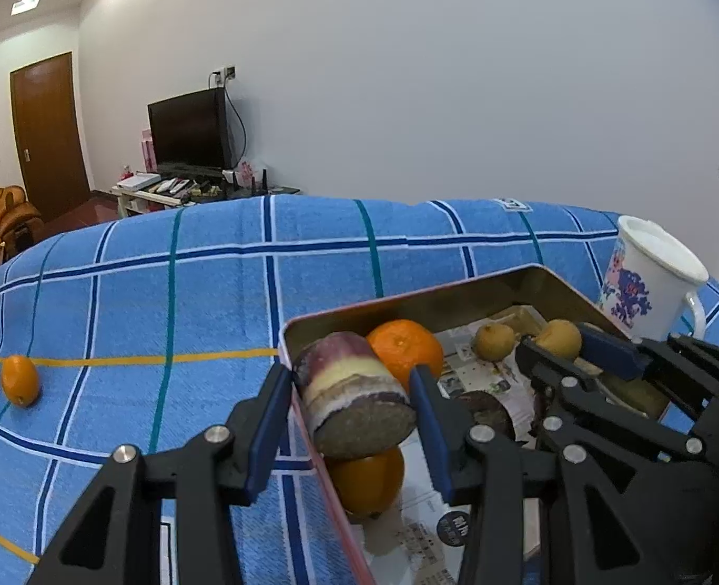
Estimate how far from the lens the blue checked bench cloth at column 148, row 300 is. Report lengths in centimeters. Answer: 20.6 cm.
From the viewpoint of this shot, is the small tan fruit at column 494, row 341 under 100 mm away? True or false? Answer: False.
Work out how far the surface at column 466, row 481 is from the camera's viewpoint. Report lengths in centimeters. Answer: 6.4 cm.
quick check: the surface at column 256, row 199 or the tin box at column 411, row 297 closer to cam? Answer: The tin box at column 411, row 297.
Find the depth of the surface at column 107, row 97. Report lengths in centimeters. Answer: 192.9 cm.
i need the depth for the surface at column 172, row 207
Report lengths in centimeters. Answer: 140.9 cm.
